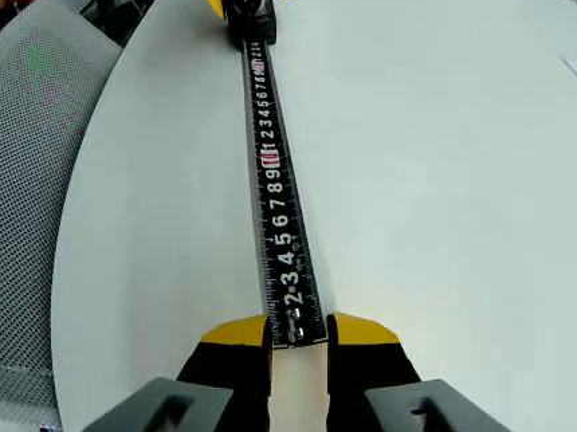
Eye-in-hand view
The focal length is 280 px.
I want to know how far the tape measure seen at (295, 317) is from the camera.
about 11.0 centimetres
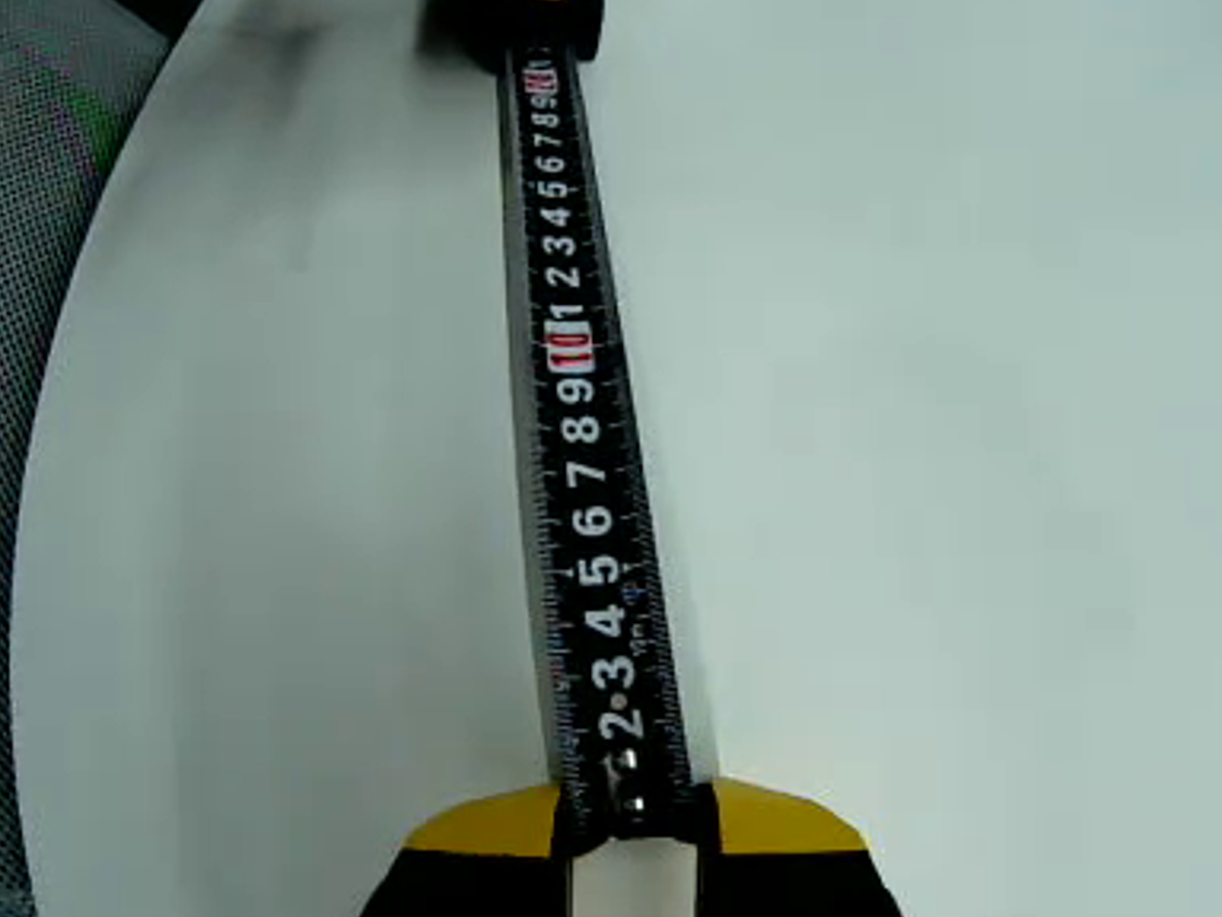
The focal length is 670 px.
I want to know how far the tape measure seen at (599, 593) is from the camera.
about 11.8 centimetres
